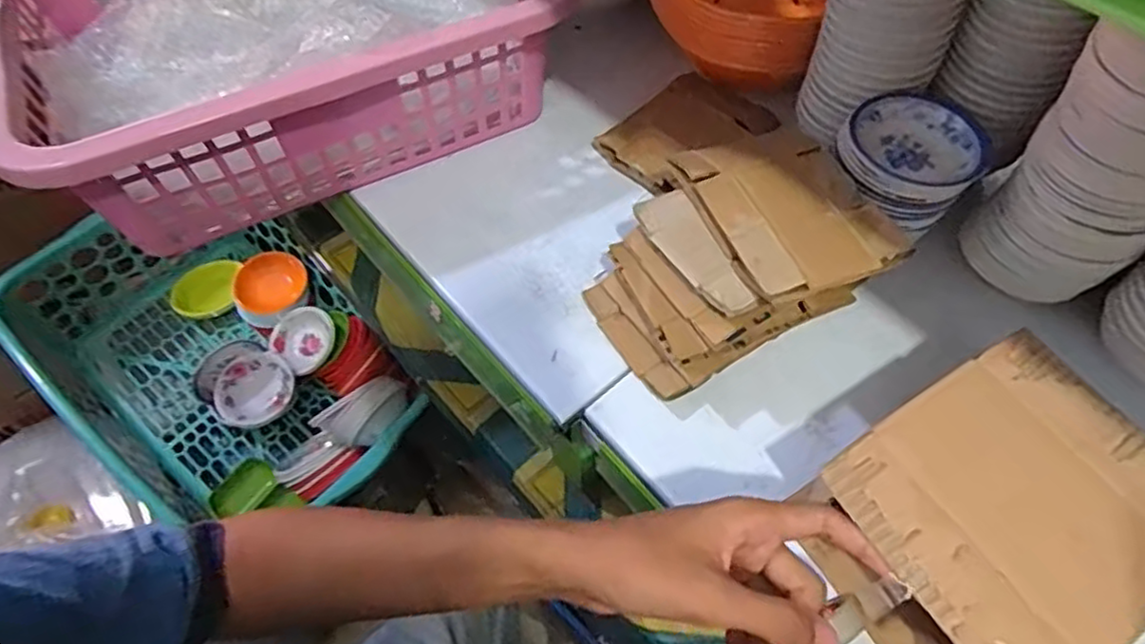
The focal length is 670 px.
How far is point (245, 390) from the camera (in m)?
0.805
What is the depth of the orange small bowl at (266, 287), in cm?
87.2
